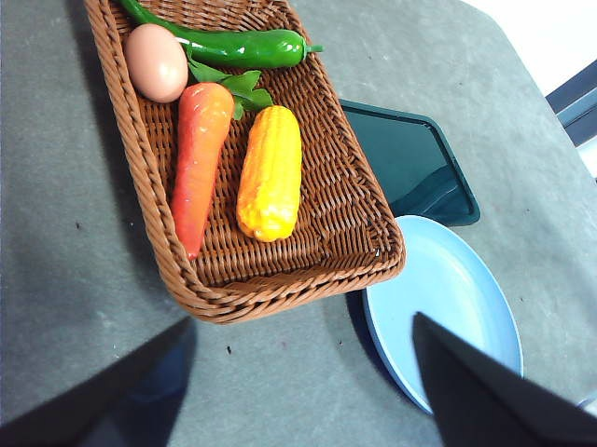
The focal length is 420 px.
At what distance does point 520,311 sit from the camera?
1.701 feet

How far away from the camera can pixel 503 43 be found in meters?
1.018

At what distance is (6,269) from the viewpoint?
0.240 m

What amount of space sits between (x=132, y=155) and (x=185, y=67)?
4.44 inches

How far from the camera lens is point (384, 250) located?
1.107 ft

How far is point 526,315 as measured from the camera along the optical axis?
0.522 m

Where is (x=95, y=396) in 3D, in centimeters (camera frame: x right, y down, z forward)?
(-3.9, 3.2, 8.0)

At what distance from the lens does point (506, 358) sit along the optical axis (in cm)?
43.2

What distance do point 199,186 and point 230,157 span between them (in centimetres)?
7.4

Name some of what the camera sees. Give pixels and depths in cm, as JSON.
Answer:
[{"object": "round pinkish fruit", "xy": [156, 62], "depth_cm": 30.8}, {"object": "plate", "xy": [448, 298], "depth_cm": 44.8}, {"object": "orange carrot", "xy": [201, 163], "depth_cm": 29.5}, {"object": "green pepper", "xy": [234, 47], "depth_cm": 37.3}, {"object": "corn", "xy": [271, 171], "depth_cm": 30.6}, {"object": "brown wicker basket", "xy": [373, 256], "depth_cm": 33.3}]

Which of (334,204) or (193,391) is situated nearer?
(193,391)

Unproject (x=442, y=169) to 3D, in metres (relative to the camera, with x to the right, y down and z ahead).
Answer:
(0.183, -0.074, 0.567)

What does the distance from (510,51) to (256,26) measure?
0.837 m

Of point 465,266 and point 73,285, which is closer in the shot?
point 73,285

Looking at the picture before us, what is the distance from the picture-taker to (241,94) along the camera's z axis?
0.360 metres

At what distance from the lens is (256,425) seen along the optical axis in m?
0.278

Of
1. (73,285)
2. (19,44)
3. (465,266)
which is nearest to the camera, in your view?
(73,285)

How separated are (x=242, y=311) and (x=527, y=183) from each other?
0.633 meters
